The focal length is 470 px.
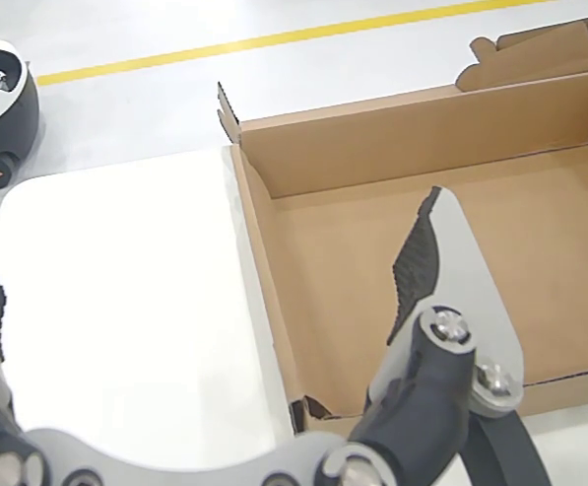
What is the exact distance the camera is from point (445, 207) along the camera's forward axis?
123mm

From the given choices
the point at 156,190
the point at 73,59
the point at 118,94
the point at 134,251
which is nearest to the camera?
the point at 134,251

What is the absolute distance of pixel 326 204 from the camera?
1.371 feet

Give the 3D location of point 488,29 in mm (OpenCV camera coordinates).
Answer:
(773, -846, 1959)

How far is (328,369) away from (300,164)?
171 millimetres

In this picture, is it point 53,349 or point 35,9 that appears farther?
point 35,9

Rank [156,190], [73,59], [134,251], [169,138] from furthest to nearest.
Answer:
[73,59], [169,138], [156,190], [134,251]

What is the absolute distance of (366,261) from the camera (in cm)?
37.9

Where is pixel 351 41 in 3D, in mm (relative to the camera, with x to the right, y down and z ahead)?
(243, -812, 1918)

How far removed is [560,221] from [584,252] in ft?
0.103

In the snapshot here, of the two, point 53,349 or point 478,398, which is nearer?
point 478,398

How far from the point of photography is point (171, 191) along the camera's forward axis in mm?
436

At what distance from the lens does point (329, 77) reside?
1.768m

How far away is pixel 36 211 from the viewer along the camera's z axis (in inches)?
16.38

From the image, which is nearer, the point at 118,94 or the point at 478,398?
the point at 478,398

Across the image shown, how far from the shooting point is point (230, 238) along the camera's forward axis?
408 mm

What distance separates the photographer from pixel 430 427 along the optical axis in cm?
8.1

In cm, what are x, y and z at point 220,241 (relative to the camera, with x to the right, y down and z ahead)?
(-6.2, -0.1, 40.5)

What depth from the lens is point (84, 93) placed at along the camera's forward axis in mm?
1742

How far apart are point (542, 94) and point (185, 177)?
314 millimetres

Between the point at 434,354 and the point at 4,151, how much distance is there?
1594 millimetres

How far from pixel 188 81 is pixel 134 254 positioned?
155.2 centimetres

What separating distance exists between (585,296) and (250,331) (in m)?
0.221
